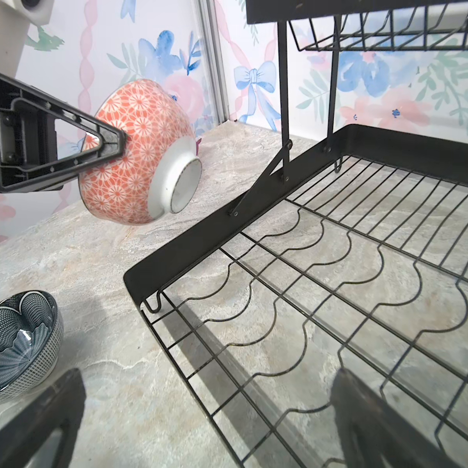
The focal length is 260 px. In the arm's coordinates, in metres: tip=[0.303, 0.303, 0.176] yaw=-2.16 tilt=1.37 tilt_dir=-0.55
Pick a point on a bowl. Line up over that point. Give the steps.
Bowl: pixel (136, 162)
Going straight down, the gripper lands: below the image
Offset right in the image ≈ -0.047 m
Offset up in the image ≈ 0.128 m
Image right, in the arm's axes = (cos(yaw), sin(yaw)) = (cos(-2.16), sin(-2.16)) = (-0.556, -0.831)
Image up, in the arm's axes = (-sin(yaw), cos(yaw)) = (0.831, -0.556)
Move = offset right * image right + offset up * image up = -0.047 * (-0.556, -0.831) + 0.128 * (0.831, -0.556) = (0.133, -0.032) m
Target = tip + move = (0.303, 0.303) + (0.133, -0.032) = (0.436, 0.271) m
Length of the move = sqrt(0.133^2 + (-0.032)^2) = 0.137 m
Lined up already (within 0.02 m)? 0.137 >= 0.02, so no
